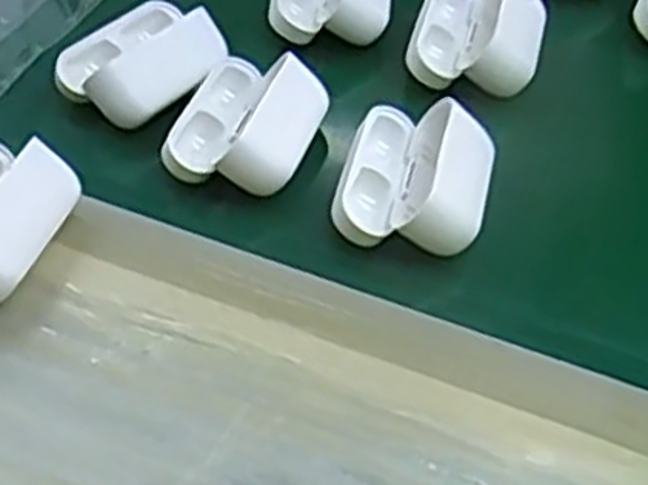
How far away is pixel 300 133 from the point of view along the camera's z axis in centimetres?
39.4

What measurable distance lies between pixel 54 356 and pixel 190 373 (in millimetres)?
48

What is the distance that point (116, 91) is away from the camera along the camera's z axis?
404mm

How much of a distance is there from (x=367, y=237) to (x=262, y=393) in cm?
7.7

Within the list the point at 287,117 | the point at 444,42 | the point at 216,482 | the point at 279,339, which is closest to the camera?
the point at 216,482

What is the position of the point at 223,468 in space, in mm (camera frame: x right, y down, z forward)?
(-29, 67, 296)

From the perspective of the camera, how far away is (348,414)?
0.312m

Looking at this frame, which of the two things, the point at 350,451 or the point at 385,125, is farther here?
the point at 385,125

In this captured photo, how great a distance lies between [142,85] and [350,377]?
0.525 ft

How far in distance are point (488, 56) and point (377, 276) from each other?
0.103m

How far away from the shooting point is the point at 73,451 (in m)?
0.302

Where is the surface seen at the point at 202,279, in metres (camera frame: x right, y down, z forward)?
(-0.044, 0.013, 0.364)

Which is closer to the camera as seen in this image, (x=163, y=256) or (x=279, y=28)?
(x=163, y=256)

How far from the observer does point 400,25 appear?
459mm

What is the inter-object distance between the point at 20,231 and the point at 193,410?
0.092 m

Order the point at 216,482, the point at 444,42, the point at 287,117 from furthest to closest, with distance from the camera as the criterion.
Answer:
the point at 444,42 → the point at 287,117 → the point at 216,482

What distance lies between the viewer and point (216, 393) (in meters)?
0.316

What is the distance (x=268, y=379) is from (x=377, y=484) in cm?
5.1

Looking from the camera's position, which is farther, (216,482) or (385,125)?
(385,125)

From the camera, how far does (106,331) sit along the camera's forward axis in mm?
338

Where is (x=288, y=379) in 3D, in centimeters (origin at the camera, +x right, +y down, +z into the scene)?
(-1.1, 4.4, 32.3)

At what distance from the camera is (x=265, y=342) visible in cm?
33.8

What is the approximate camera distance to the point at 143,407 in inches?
12.35
